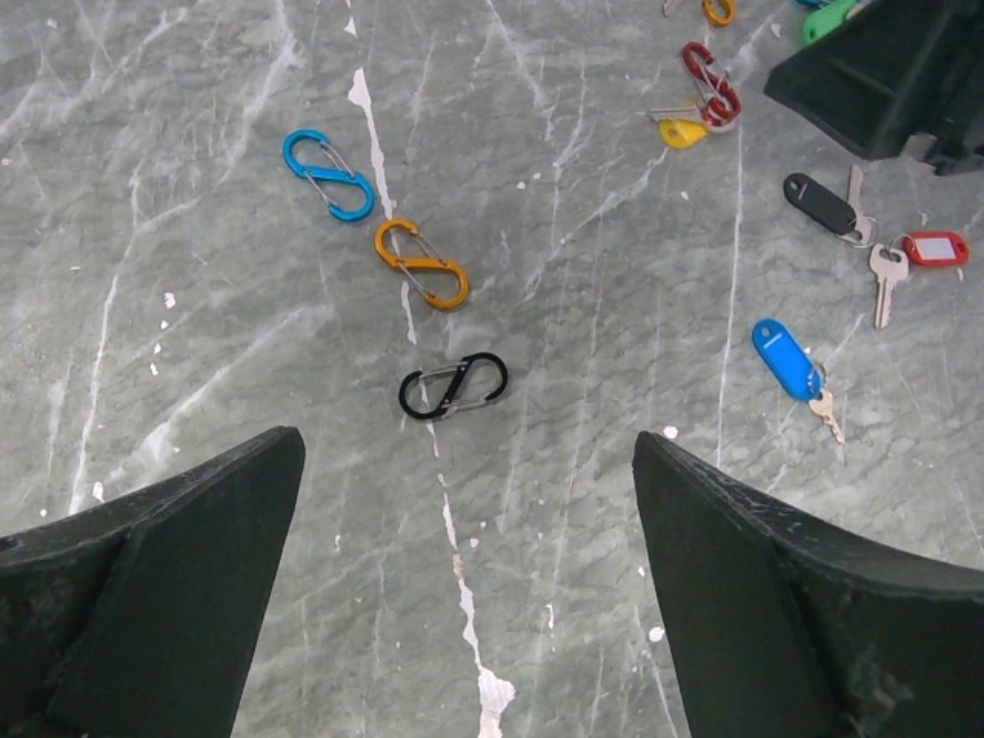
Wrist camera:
If a spotlight crossed the photo starting at the right edge, would it light the small key at pixel <889, 268> after or before lighting the centre? -> before
Knock the blue-tagged key at pixel <774, 342> into the red tag at pixel <927, 246>: which way does the red tag at pixel <927, 246> go on camera, right or left? -> right
If a text caption were centered exactly between the red tag at pixel <927, 246> and the blue-tagged key at pixel <774, 342>, on which side of the caption would the blue-tagged key at pixel <774, 342> be: right or left? -> left
Suppose another picture is butted against this photo's left edge. Is the small key at pixel <889, 268> nearer that shared border than the opposite edge? -> no
